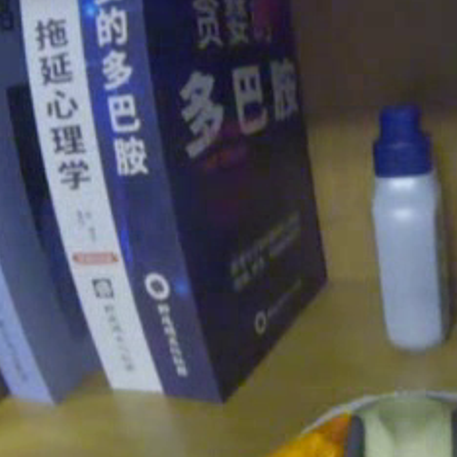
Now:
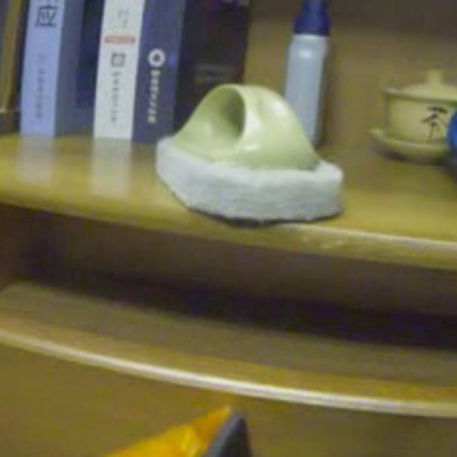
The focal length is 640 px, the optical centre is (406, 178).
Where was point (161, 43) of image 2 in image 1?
[156, 263]
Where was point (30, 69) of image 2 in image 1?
out of view
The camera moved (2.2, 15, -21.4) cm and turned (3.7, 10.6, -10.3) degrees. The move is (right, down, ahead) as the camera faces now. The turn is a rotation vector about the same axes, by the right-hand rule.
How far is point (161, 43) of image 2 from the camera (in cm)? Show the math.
Same point in image 1: (156, 263)
Lens distortion: too large to triangulate
Depth ≈ 45.5 cm
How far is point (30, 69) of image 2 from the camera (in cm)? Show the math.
Same point in image 1: out of view, so can't triangulate
Depth ≈ 43.1 cm
